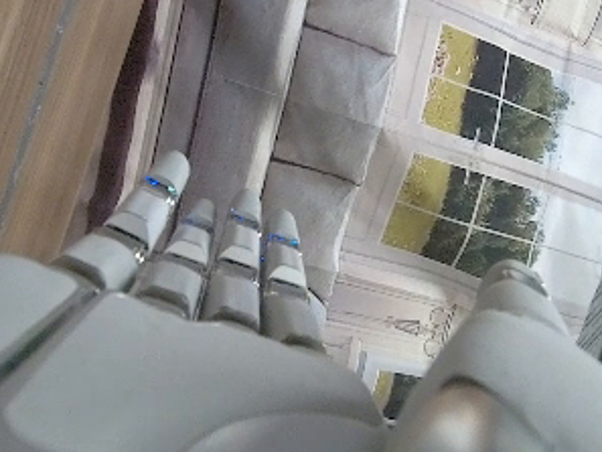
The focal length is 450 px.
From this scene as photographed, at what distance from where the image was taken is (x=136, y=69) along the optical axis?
0.621m

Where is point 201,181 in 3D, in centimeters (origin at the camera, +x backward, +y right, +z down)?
(-66.2, -14.8, -6.2)

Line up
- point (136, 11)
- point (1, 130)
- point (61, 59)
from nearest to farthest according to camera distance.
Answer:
point (1, 130) → point (61, 59) → point (136, 11)

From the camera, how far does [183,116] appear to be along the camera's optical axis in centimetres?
65.0

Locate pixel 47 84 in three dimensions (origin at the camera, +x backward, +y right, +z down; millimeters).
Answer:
(-369, -210, -109)

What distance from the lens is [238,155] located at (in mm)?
668

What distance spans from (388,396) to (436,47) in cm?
51.9

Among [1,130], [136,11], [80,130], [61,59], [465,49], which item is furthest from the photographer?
[465,49]

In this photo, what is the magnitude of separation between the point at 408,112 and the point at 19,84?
20.07 inches

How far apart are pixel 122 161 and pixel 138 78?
0.362ft

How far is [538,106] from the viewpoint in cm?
72.6

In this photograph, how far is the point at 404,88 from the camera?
66.7 cm

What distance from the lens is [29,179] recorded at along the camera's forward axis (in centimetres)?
40.2

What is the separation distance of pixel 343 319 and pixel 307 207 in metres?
0.177

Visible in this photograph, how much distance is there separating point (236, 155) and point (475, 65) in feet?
1.288

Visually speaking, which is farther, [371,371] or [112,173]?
[371,371]

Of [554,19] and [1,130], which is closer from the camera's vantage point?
[1,130]

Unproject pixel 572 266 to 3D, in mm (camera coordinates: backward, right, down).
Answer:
(-780, 469, 64)

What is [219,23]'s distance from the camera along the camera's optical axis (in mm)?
625

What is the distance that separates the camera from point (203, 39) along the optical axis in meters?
0.633

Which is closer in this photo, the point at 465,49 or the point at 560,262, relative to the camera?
the point at 465,49

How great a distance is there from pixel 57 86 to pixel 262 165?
326 millimetres

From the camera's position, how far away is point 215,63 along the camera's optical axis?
64.3 centimetres
